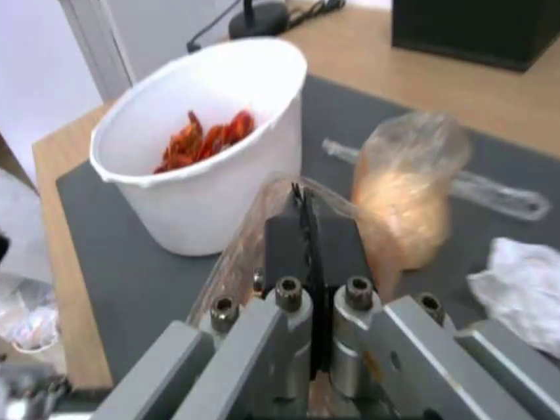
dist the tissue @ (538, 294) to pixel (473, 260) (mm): 67
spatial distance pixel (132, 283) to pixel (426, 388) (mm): 304
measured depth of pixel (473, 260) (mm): 252
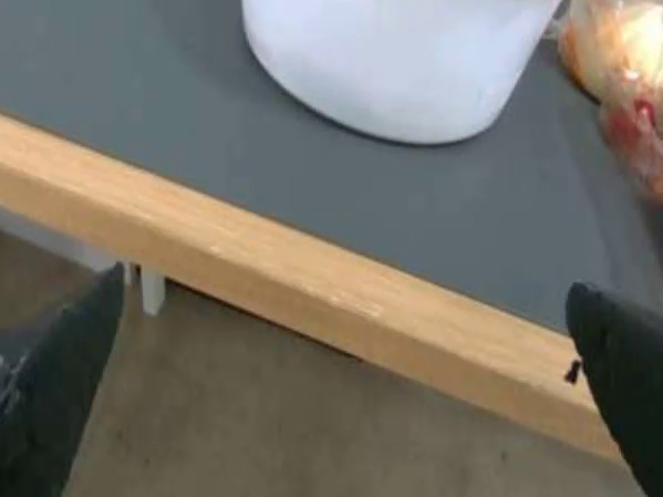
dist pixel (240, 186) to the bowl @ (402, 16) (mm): 102
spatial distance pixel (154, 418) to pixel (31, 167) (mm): 888
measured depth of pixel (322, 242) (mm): 268
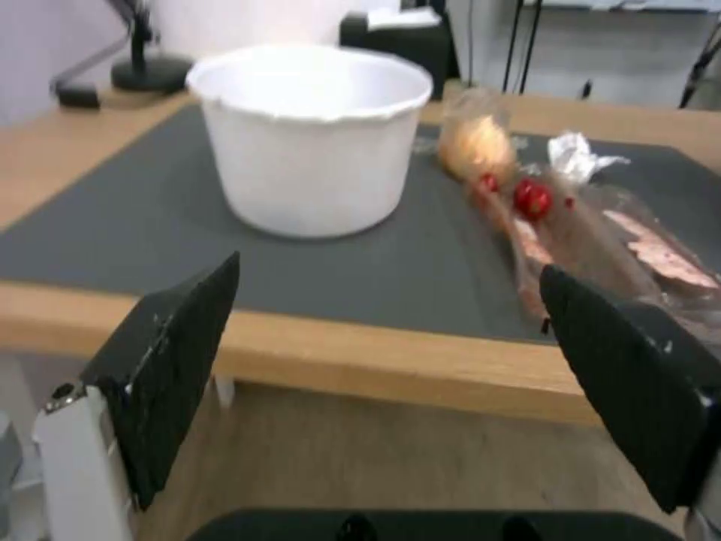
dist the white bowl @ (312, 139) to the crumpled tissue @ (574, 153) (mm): 321
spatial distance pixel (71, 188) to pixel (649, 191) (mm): 645
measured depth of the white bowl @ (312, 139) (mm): 268
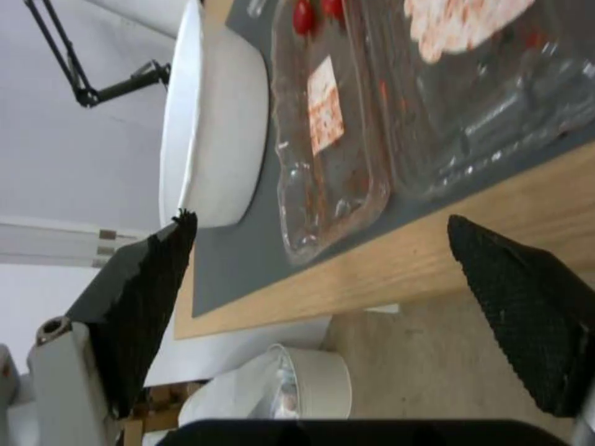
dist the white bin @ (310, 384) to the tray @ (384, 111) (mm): 1016
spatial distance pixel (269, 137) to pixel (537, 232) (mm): 274
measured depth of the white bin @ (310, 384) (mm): 1085
